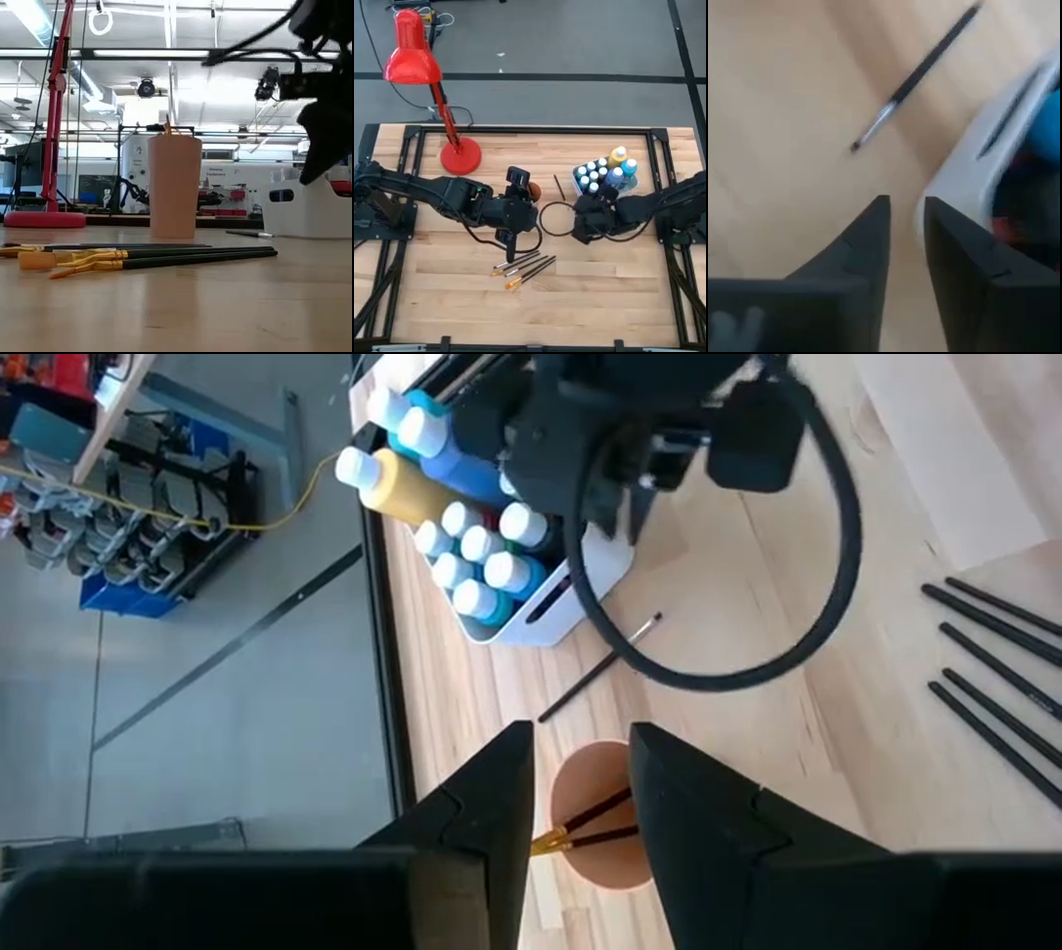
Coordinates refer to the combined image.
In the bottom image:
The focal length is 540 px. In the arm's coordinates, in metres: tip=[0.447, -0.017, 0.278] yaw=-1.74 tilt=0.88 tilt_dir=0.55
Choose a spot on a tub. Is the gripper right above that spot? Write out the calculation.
Tub: at (556, 603)
Where the gripper would land: (849, 786)
Error right in the image ≈ -0.169 m
Error up in the image ≈ 0.140 m
Image right, in the arm's axes = (cos(yaw), sin(yaw)) = (cos(-1.74), sin(-1.74)) = (-0.168, -0.986)
Image up, in the arm's axes = (-sin(yaw), cos(yaw)) = (0.986, -0.168)
Move = error right · image right + error up · image up = -0.169 · (-0.168, -0.986) + 0.140 · (0.986, -0.168) = (0.166, 0.143) m
Goal = tip + move = (0.447, -0.017) + (0.166, 0.143) = (0.613, 0.126) m
Distance to move = √(0.166² + 0.143²) = 0.219 m
Lined up (within 0.02 m)? 0.219 ≥ 0.02, so no
